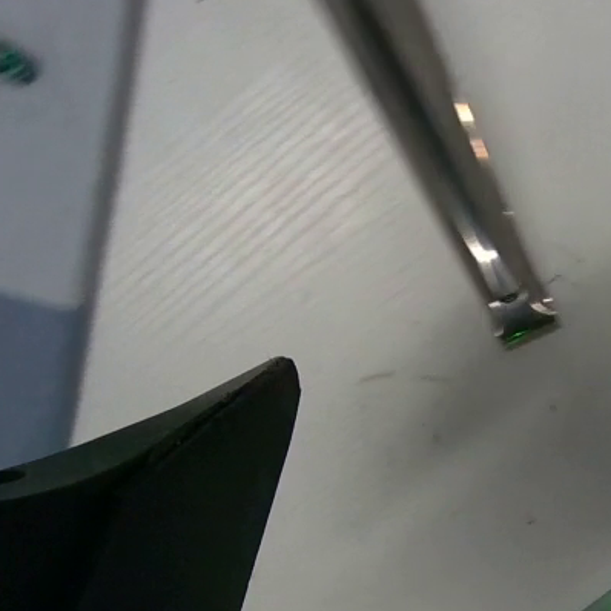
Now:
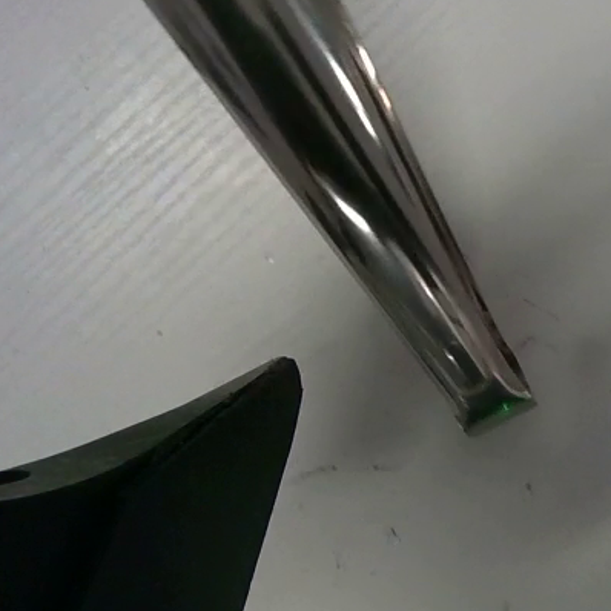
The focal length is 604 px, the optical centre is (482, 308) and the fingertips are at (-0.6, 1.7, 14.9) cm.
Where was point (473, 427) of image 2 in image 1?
[507, 341]
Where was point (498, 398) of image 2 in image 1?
[529, 315]
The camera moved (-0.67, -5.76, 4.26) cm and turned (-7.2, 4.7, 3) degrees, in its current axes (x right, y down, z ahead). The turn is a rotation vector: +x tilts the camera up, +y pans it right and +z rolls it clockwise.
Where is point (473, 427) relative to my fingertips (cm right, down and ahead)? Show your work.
In image 1: (507, 341)
Lens distortion: small
Without the rotation = (507, 341) rotated by (7.2, -4.7, -3) degrees = (457, 265)
Shift in y = 265 - 427 = -162 px
Pixels from centre = 265 - 308 = -43 px
Depth = (focal length × move down - pixels from centre × move ahead) / shift = (604 × (-5.76) - (-43) × 4.26) / (-162) = (-3479.04 - (-183.18)) / (-162) = -3295.86 / (-162) = 20.3 cm
Right of the camera = (x - centre x) × depth / focal length = (473 - 482) × 20.3 / 604 = -0.3 cm
Down from the camera = (y - centre y) × depth / focal length = (427 - 308) × 20.3 / 604 = 4.0 cm
From the fingertips = (right, down, depth) - fingertips = (-0.3, 4.0, 20.3) - (-0.6, 1.7, 14.9) = (0.3, 2.3, 5.4) cm
If I closed now, would that point be between the fingertips? no
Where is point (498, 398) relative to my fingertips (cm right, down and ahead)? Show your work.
In image 1: (529, 315)
Lens distortion: small
Without the rotation = (529, 315) rotated by (7.2, -4.7, -3) degrees = (478, 238)
Shift in y = 238 - 398 = -160 px
Pixels from centre = 238 - 308 = -70 px
Depth = (focal length × move down - pixels from centre × move ahead) / shift = (604 × (-5.76) - (-70) × 4.26) / (-160) = (-3479.04 - (-298.2)) / (-160) = -3180.84 / (-160) = 19.9 cm
Right of the camera = (x - centre x) × depth / focal length = (498 - 482) × 19.9 / 604 = 0.5 cm
Down from the camera = (y - centre y) × depth / focal length = (398 - 308) × 19.9 / 604 = 3.0 cm
From the fingertips = (right, down, depth) - fingertips = (0.5, 3.0, 19.9) - (-0.6, 1.7, 14.9) = (1.1, 1.3, 5.0) cm
If I closed now, would that point be between the fingertips? no
